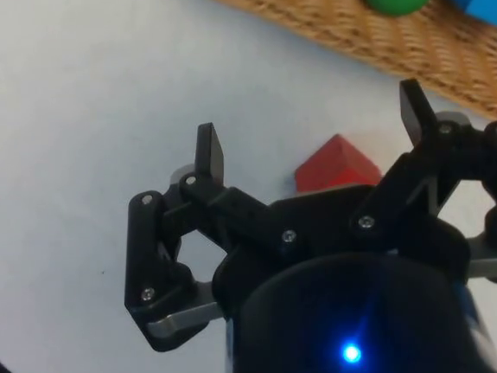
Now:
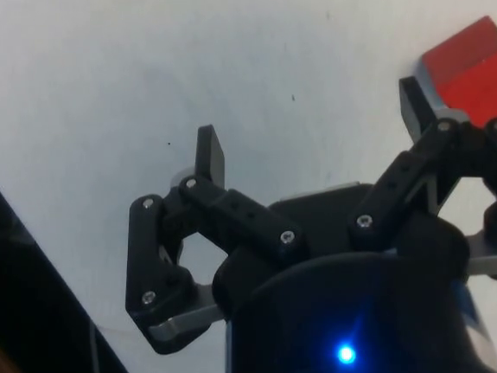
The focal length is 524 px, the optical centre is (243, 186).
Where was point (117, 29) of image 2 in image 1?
[33, 191]
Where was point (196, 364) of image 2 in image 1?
out of view
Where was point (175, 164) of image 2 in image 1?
[111, 288]
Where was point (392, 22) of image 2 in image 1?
[261, 150]
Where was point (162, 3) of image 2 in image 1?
[64, 166]
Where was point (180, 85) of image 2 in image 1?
[98, 224]
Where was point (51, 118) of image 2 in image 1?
out of view
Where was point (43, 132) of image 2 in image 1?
out of view
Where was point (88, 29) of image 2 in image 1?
[8, 195]
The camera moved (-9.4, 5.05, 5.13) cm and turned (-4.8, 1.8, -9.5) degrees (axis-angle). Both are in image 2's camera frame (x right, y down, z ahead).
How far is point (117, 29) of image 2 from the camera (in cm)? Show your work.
Same point in image 1: (33, 191)
Lens distortion: small
Corrected for the turn = (33, 191) rotated by (4.8, -1.8, 9.5) degrees = (18, 110)
Shift in x = 18 - 117 = -99 px
Pixels from centre = 18 - 243 = -225 px
Depth = (focal length × move right - pixels from centre × move ahead) / shift = (524 × (-9.4) - (-225) × 5.13) / (-99) = (-4925.6 - (-1154.25)) / (-99) = -3771.35 / (-99) = 38.1 cm
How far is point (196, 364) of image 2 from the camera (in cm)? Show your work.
Same point in image 1: out of view, so can't triangulate
Estimated depth ≈ 65.8 cm
